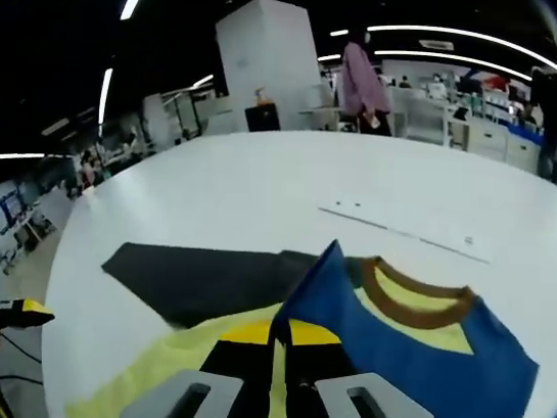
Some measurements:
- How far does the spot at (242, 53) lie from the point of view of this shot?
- 2.530m
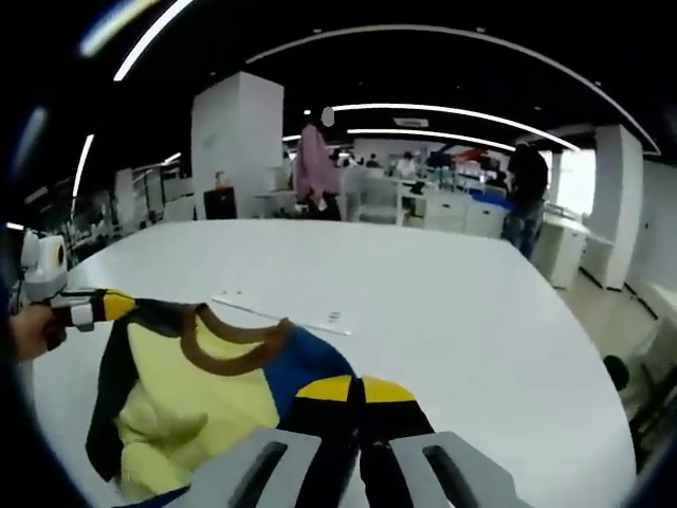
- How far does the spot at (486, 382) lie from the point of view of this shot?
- 0.202m
